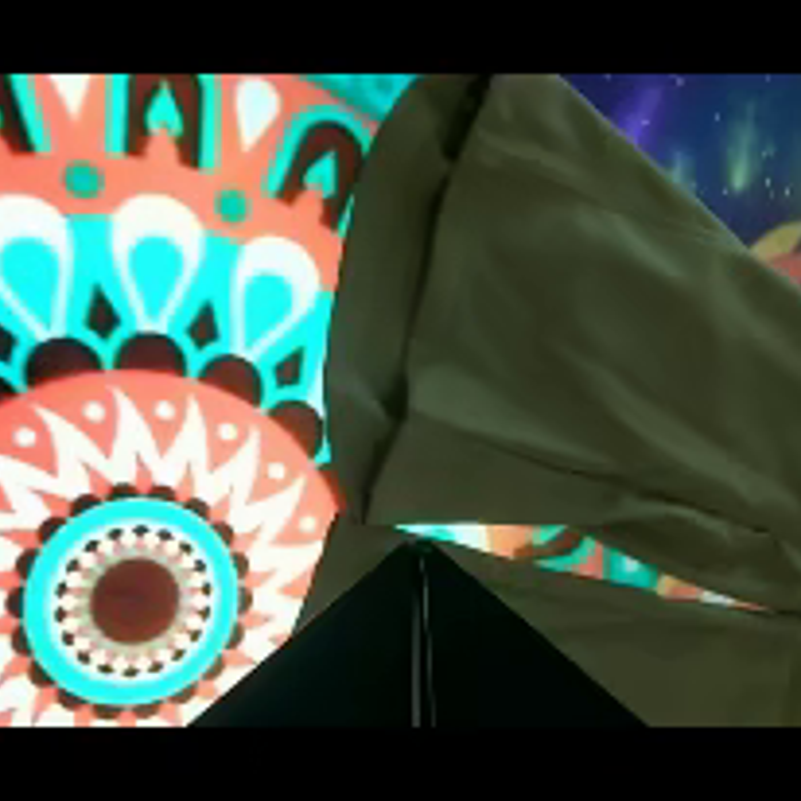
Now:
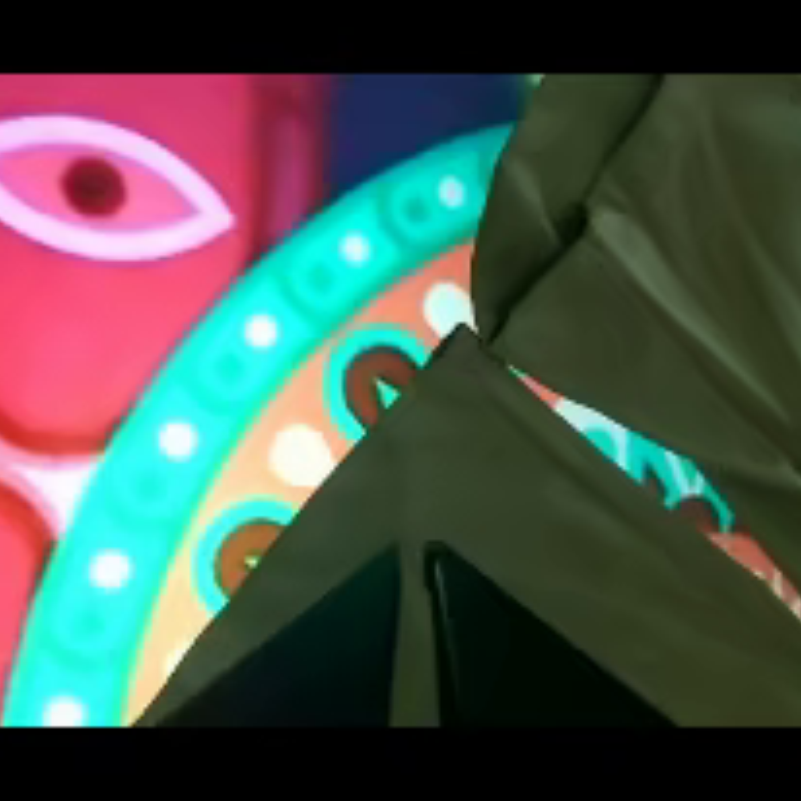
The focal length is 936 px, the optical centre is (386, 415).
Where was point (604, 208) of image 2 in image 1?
[420, 372]
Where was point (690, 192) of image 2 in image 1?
[487, 320]
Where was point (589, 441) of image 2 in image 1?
[466, 549]
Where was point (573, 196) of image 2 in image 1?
[392, 371]
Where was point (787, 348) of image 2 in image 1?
[604, 408]
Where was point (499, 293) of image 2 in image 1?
[358, 476]
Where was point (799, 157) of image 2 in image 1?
[570, 248]
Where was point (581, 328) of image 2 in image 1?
[430, 479]
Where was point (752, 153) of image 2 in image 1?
[530, 264]
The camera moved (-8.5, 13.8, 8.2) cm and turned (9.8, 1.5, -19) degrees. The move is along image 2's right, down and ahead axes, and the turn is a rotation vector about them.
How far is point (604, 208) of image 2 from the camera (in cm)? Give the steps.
In image 1: (420, 372)
Lens distortion: small
Corrected for the turn = (420, 372) rotated by (-9.8, -1.5, 19) degrees = (382, 539)
Parallax in y = 539 − 208 = 331 px
Pixels from centre = 539 − 415 = 124 px
Depth = (focal length × move down − pixels from centre × move ahead) / parallax = (936 × 13.8 − 124 × 8.2) / 331 = (12916.8 − 1016.8) / 331 = 11900 / 331 = 36.0 cm
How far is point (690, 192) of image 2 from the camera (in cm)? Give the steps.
In image 1: (487, 320)
Lens distortion: small
Corrected for the turn = (487, 320) rotated by (-9.8, -1.5, 19) degrees = (462, 512)
Parallax in y = 512 − 192 = 320 px
Pixels from centre = 512 − 415 = 97 px
Depth = (focal length × move down − pixels from centre × move ahead) / parallax = (936 × 13.8 − 97 × 8.2) / 320 = (12916.8 − 795.4) / 320 = 12121.4 / 320 = 37.9 cm
